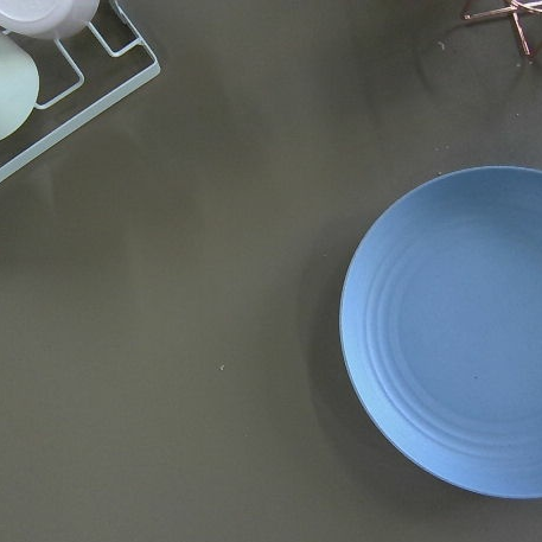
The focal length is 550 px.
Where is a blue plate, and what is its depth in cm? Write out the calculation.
Pixel: (482, 303)
Endpoints: (481, 169), (481, 492)
Apparent size = 492 - 169 = 323 px
Real size ≈ 22.3 cm
Distance from the camera = focal length * real size / apparent size = 550 * 22.3 / 323 = 38.0 cm
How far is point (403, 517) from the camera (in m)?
0.382
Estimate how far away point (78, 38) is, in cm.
45.5
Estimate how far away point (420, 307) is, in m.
0.403
